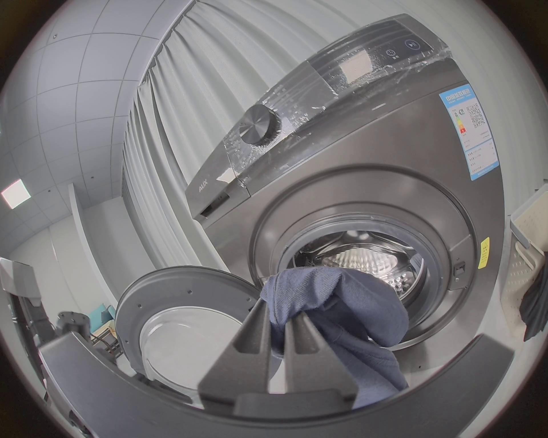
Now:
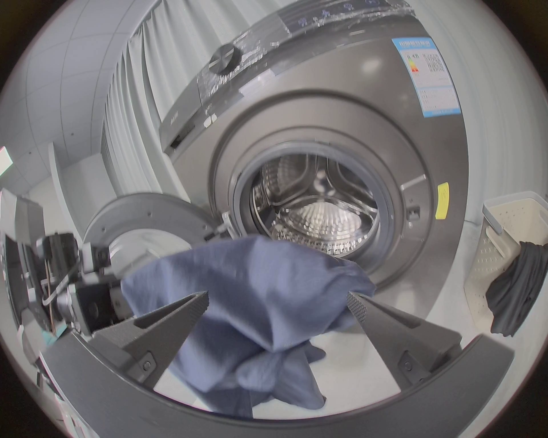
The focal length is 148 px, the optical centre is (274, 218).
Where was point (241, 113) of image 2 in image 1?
[283, 189]
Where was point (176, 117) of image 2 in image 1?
[205, 184]
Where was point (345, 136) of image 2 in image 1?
[397, 208]
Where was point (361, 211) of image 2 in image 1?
[396, 250]
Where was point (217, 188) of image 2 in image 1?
[258, 258]
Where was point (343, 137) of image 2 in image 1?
[395, 210]
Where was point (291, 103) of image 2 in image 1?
[340, 179]
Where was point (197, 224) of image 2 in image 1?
[241, 298]
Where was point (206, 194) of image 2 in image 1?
[246, 263]
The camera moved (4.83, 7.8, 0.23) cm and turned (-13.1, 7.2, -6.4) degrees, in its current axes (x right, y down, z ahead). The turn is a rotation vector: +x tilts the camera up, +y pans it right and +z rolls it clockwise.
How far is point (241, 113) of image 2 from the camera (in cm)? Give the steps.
Same point in image 1: (283, 189)
Lens distortion: too large to triangulate
Depth ≈ 20.8 cm
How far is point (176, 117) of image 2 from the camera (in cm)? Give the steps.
Same point in image 1: (205, 184)
Lens distortion: too large to triangulate
Depth ≈ 25.5 cm
